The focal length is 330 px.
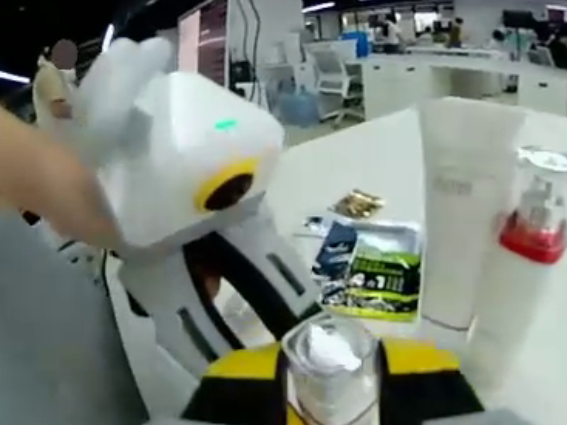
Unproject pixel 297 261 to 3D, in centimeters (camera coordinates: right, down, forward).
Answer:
(0.7, 2.6, 17.3)

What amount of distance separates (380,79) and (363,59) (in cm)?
61.3

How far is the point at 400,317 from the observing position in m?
0.256

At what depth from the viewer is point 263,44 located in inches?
163.50

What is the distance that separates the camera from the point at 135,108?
0.097m

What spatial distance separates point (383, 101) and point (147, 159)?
2.991 meters

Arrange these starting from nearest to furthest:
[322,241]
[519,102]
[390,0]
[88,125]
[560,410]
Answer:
[88,125]
[560,410]
[322,241]
[519,102]
[390,0]

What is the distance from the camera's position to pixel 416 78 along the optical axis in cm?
235.3

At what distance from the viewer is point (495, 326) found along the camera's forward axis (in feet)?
0.509

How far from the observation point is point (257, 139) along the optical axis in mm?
112

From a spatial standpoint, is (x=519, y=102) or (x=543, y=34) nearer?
(x=519, y=102)

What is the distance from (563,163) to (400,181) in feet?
1.240

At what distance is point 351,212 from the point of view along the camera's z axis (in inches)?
17.00

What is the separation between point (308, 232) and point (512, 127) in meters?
0.298

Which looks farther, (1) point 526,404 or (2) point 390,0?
(2) point 390,0

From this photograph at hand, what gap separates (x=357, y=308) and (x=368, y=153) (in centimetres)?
40.7

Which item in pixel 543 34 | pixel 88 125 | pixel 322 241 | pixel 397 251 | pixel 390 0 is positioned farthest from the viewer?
pixel 390 0

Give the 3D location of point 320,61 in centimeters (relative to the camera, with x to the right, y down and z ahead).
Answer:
(37.9, -171.6, 337.6)

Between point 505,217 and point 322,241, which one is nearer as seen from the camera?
point 505,217

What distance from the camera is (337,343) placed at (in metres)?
0.108

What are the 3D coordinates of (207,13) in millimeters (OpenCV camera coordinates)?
(-190, -446, 625)

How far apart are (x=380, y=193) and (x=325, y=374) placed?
1.295 ft

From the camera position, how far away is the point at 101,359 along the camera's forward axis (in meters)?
0.262
